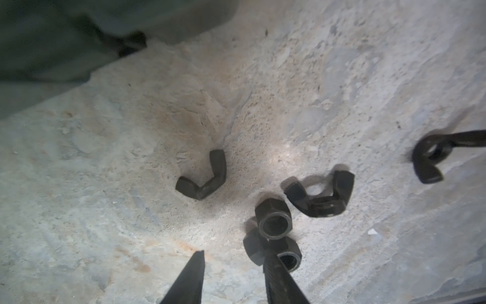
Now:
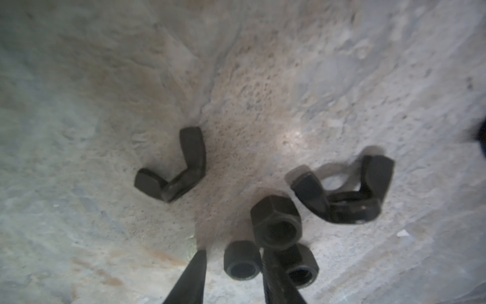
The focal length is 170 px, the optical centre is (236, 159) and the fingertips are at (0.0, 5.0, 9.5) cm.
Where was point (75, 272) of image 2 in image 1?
[115, 258]
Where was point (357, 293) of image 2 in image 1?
[342, 287]
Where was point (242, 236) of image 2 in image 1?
[248, 230]
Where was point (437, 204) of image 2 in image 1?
[394, 208]
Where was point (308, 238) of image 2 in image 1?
[298, 233]
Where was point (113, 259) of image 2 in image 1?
[147, 247]
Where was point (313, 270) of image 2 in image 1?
[297, 256]
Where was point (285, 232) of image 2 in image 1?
[280, 226]
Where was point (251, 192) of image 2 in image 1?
[255, 195]
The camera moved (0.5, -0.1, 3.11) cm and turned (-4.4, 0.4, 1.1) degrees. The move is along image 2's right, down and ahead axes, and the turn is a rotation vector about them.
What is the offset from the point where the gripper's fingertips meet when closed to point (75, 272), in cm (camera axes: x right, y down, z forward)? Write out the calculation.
Match in image 1: (115, 258)
Lens distortion: small
With the camera's turn undone = (115, 258) rotated by (4.4, -0.4, -1.1) degrees = (120, 244)
Shift in x = 120 - 75 = 45 px
Pixels from centre = 120 - 236 = -116 px
Depth = (focal length · move right - pixels from centre · move ahead) / shift = (170 · 0.5 - (-116) · 3.11) / 45 = (85 - (-360.76)) / 45 = 445.76 / 45 = 9.9 cm
Right of the camera ≈ -9.4 cm
Down from the camera ≈ 6.2 cm
From the fingertips = (right, down, depth) - fingertips = (-9.4, 6.2, 9.9) - (0.0, 5.0, 9.5) = (-9.4, 1.2, 0.4) cm
If I closed now, would that point be between the fingertips? no
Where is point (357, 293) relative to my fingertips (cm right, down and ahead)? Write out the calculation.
Match in image 1: (342, 287)
Lens distortion: small
With the camera's turn undone = (342, 287) rotated by (4.4, -0.4, -1.1) degrees = (337, 265)
Shift in y = 265 - 293 = -28 px
Pixels from centre = 265 - 159 = 106 px
Depth = (focal length · move down - pixels from centre · move ahead) / shift = (170 · (-0.1) - 106 · 3.11) / (-28) = (-17 - 329.66) / (-28) = -346.66 / (-28) = 12.4 cm
Right of the camera ≈ 8.9 cm
Down from the camera ≈ 9.2 cm
From the fingertips = (right, down, depth) - fingertips = (8.9, 9.2, 12.4) - (0.0, 5.0, 9.5) = (8.9, 4.2, 2.9) cm
If I closed now, would that point be between the fingertips? no
